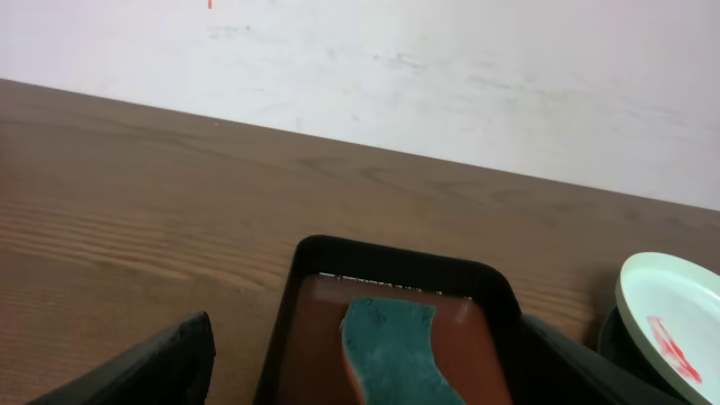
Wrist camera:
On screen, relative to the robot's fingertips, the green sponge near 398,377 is lower.
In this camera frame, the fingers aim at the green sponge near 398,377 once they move down.
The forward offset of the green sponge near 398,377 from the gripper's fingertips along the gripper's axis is 91 mm.
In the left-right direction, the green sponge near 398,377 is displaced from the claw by 24 mm right.
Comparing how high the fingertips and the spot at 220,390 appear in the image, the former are higher.
